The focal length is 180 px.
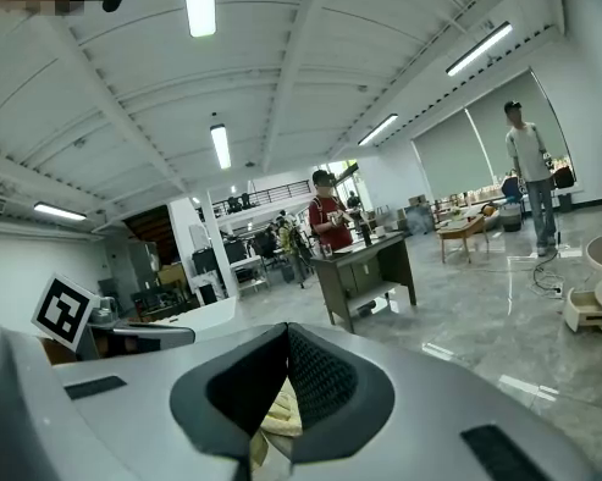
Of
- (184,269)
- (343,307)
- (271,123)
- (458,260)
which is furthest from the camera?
(184,269)

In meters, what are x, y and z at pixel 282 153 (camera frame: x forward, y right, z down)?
(3.866, -0.398, -1.953)

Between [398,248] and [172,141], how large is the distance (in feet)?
10.550

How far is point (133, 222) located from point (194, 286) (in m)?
2.565

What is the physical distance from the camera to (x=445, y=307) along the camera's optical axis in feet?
4.531

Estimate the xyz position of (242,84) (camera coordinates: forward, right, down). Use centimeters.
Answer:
(167.9, -65.8, -179.9)

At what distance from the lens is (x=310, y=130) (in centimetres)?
322.4

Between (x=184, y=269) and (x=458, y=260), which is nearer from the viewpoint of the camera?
(x=458, y=260)

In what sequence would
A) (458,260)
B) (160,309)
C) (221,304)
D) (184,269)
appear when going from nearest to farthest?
1. (221,304)
2. (458,260)
3. (160,309)
4. (184,269)

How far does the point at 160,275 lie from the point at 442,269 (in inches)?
201.08

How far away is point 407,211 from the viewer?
4338 mm

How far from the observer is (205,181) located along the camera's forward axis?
11.957ft

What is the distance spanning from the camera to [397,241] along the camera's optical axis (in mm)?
1566

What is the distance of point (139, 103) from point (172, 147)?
3.341ft

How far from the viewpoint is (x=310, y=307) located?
238.7cm

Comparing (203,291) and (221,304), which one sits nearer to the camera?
(221,304)

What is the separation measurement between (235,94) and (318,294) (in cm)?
295.3

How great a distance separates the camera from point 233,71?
145.1 centimetres

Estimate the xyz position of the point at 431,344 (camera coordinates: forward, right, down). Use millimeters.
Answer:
(1058, 921, 734)

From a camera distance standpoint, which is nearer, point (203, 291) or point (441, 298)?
point (441, 298)

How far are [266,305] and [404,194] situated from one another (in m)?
4.066

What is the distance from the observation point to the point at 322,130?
3.337 meters

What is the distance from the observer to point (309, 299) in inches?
103.84
